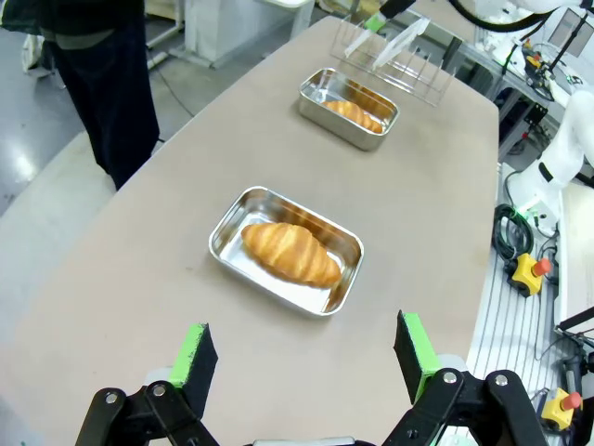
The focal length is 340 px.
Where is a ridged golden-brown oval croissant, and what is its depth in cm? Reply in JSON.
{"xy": [290, 251], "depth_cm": 43.5}
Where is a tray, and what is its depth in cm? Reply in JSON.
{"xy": [258, 204], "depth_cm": 48.4}
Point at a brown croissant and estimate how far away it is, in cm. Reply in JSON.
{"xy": [347, 109], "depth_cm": 61.4}
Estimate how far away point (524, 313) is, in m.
0.68
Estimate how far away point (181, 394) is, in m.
0.10
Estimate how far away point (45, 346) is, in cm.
33.7
